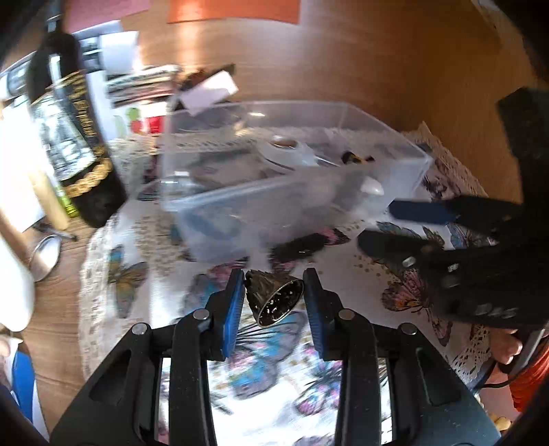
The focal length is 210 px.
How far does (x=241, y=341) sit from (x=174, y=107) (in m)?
0.260

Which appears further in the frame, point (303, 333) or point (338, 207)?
point (338, 207)

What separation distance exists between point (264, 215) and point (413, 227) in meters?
0.177

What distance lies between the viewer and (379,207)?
20.8cm

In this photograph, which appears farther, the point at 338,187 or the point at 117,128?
the point at 117,128

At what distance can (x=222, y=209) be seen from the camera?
4.58 inches

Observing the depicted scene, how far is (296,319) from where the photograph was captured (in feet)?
0.439

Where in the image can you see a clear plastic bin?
(388,151)

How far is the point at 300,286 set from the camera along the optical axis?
0.355 ft

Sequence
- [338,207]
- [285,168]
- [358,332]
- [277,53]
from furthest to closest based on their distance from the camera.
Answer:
[277,53] > [285,168] > [338,207] > [358,332]

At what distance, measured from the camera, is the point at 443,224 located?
0.412 ft

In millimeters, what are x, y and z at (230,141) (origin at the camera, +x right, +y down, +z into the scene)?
(-58, -105, 257)

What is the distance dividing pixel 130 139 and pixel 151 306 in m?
0.187

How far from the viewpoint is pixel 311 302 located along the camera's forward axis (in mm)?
89

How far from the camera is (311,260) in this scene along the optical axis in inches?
6.55

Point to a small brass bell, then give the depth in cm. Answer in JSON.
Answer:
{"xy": [275, 298], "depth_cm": 10.3}

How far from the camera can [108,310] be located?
0.374 feet

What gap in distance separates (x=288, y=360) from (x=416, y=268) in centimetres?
9.4

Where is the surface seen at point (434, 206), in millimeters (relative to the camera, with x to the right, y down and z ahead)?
(121, -12, 126)
